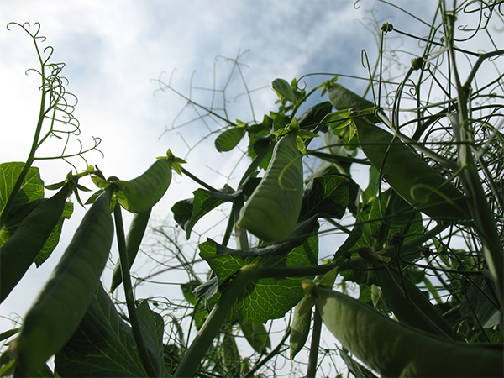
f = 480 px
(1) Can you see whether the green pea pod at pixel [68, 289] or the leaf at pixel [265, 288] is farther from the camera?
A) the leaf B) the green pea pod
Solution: A
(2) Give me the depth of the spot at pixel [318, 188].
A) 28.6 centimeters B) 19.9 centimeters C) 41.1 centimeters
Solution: A
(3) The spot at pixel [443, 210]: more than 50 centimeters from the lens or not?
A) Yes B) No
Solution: B
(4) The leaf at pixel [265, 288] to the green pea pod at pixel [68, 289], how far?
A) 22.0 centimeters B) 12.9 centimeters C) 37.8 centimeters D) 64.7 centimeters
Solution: B
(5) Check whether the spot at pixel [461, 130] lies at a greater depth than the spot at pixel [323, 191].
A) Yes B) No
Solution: B
